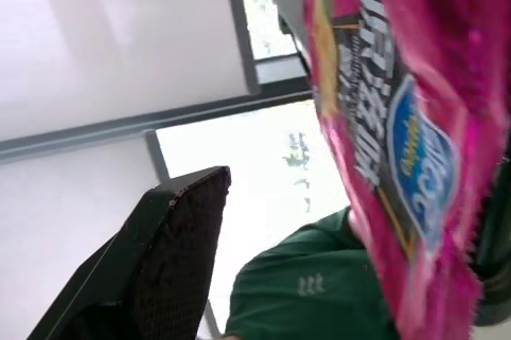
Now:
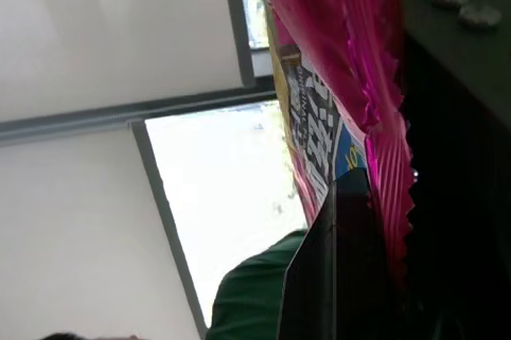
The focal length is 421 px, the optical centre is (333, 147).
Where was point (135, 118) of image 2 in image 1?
[148, 128]
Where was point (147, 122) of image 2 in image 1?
[158, 131]
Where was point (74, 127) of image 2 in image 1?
[91, 139]
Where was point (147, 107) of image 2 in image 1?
[158, 117]
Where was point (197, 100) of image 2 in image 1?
[205, 107]
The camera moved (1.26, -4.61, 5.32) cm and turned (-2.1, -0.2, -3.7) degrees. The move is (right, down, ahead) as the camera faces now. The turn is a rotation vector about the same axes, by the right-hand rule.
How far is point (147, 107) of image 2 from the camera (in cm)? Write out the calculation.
Same point in image 1: (158, 117)
Lens distortion: small
With the camera's turn undone = (158, 117) rotated by (2.1, 0.2, 3.7) degrees = (162, 90)
Parallax in y = 90 - 107 = -17 px
Pixels from centre = 90 - 147 = -57 px
Depth = (focal length * move down - pixels from centre * move ahead) / parallax = (421 * (-4.61) - (-57) * 5.32) / (-17) = (-1940.81 - (-303.24)) / (-17) = -1637.57 / (-17) = 96.3 cm
